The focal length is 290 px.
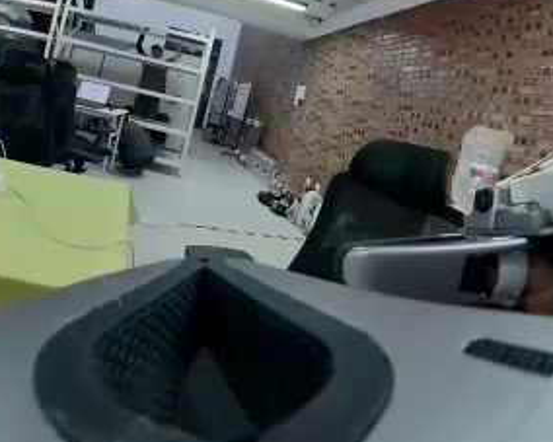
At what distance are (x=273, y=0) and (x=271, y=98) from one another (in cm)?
238.6

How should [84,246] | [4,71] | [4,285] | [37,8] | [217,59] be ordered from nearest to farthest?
[4,285], [84,246], [4,71], [37,8], [217,59]

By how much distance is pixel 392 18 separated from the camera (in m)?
2.491

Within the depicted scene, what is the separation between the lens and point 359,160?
95.8 centimetres

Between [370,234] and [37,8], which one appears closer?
[370,234]

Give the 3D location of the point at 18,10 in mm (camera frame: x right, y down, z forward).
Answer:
(-4151, -3179, 2701)

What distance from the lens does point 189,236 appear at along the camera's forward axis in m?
2.330

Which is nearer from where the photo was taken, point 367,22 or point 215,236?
point 215,236

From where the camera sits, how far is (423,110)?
226.8 centimetres

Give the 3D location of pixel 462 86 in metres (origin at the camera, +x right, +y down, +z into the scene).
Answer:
(1.404, -0.854, 1.917)

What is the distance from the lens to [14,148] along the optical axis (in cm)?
108.2

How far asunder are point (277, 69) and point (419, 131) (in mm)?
3555

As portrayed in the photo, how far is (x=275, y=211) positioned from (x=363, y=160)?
2.538 meters

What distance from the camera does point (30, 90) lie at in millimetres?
1059

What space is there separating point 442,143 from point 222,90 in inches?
154.56

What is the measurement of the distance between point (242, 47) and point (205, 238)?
3872 millimetres

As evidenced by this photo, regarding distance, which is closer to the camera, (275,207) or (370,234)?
(370,234)

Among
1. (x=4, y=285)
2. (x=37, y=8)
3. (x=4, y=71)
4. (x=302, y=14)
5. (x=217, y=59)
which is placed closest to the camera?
(x=4, y=285)

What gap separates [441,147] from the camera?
2129 mm

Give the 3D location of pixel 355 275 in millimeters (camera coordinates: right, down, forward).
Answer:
(41, 29, 163)

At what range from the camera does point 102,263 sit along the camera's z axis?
1.779 feet

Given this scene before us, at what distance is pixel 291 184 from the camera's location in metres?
4.191

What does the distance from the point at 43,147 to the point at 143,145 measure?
63.33 inches
